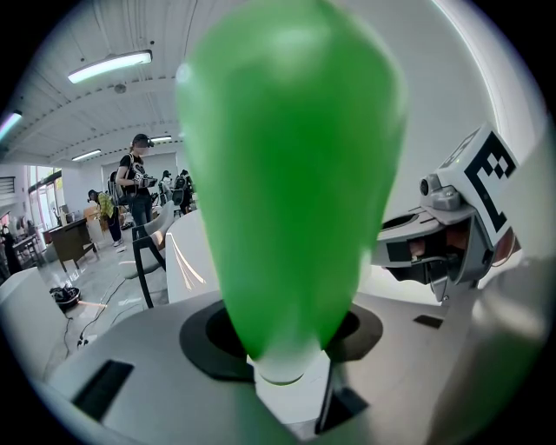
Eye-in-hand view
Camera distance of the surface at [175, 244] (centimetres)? About 63.5 centimetres.
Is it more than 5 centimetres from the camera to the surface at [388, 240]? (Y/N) Y.
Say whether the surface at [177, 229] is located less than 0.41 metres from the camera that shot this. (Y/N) N.
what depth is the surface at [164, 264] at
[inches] About 25.3 inches.
